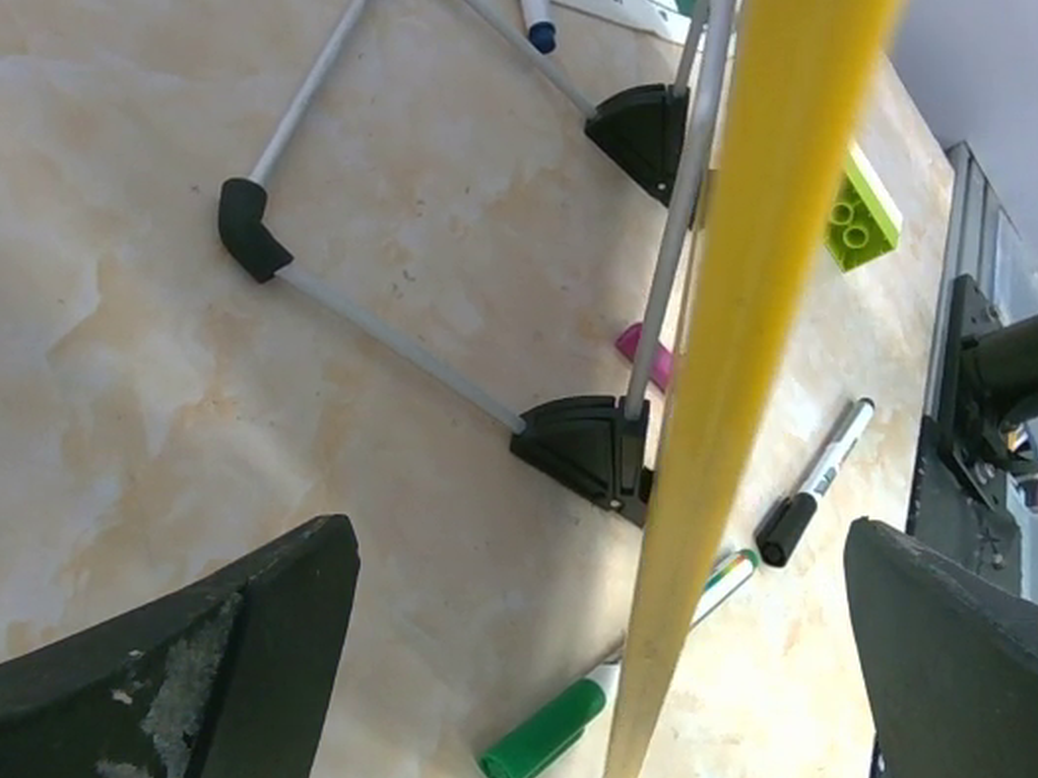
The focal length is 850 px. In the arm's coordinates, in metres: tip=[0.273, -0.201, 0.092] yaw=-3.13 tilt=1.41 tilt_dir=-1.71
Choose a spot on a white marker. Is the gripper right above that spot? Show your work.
White marker: pixel (534, 0)
Going straight down, the gripper lands at: (363, 631)
Gap right in the picture ≈ 0.030 m
Gap up in the picture ≈ 0.245 m
Picture right, in the arm's axes = (cos(yaw), sin(yaw)) = (cos(-3.13), sin(-3.13)) = (-1.000, -0.012)
Picture up, in the arm's axes = (-sin(yaw), cos(yaw)) = (0.012, -1.000)
Move = gap right × picture right + gap up × picture up = 0.030 × (-1.000, -0.012) + 0.245 × (0.012, -1.000) = (-0.027, -0.245) m
Goal = tip + move = (0.273, -0.201) + (-0.027, -0.245) = (0.246, -0.446) m
Length of the move = √((-0.027)² + (-0.245)²) = 0.246 m
Lined up (within 0.02 m)? 0.246 ≥ 0.02, so no
